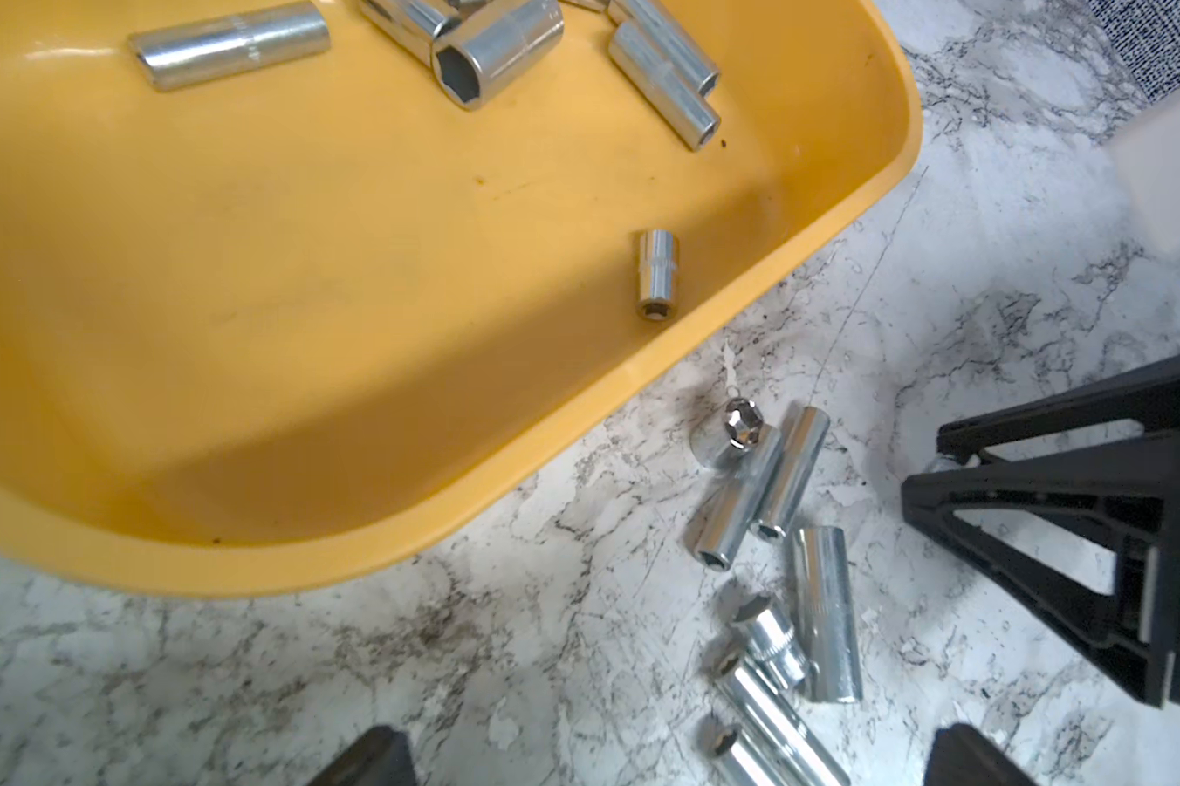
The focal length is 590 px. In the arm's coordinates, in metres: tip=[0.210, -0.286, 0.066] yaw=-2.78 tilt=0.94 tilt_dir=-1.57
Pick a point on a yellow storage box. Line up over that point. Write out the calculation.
Yellow storage box: at (74, 248)
Going straight down, the gripper lands at: (562, 726)
Gap right in the picture ≈ -0.115 m
Gap up in the picture ≈ 0.092 m
Picture right, in the arm's axes = (cos(yaw), sin(yaw)) = (cos(-2.78), sin(-2.78)) = (-0.935, -0.354)
Picture up, in the arm's axes = (-sin(yaw), cos(yaw)) = (0.354, -0.935)
Move = gap right × picture right + gap up × picture up = -0.115 × (-0.935, -0.354) + 0.092 × (0.354, -0.935) = (0.140, -0.045) m
New position = tip + move = (0.210, -0.286) + (0.140, -0.045) = (0.350, -0.331) m
Length of the move = √(0.140² + (-0.045)²) = 0.147 m
Lined up to begin with (within 0.02 m)? 0.147 ≥ 0.02, so no
